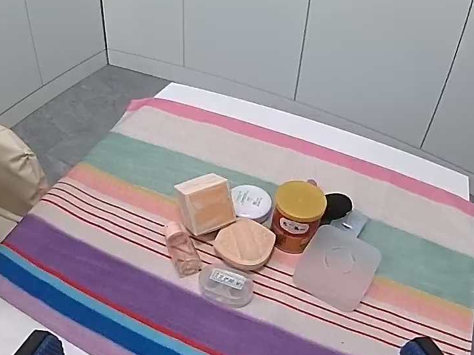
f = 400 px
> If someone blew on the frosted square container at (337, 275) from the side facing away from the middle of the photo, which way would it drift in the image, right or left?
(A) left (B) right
(A)
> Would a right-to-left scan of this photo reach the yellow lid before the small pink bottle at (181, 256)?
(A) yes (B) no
(A)
